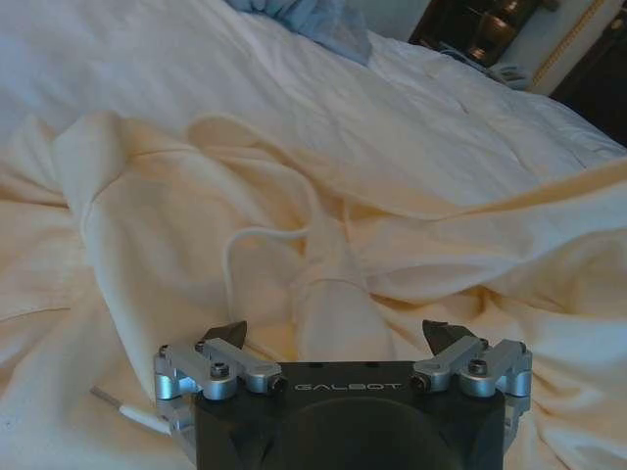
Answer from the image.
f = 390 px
[INFO] dist pixel (257, 31) to pixel (432, 76) (centimetres): 76.7
[INFO] estimated depth of pixel (158, 74) (centimetres): 42.2
[INFO] pixel (579, 424) z distance from camera (centimetres): 26.8
[INFO] pixel (257, 31) camera distance (centimetres): 69.9
[INFO] pixel (399, 166) observed depth (centimetres): 57.5
[INFO] measured depth of pixel (503, 102) (centimetres): 116.3
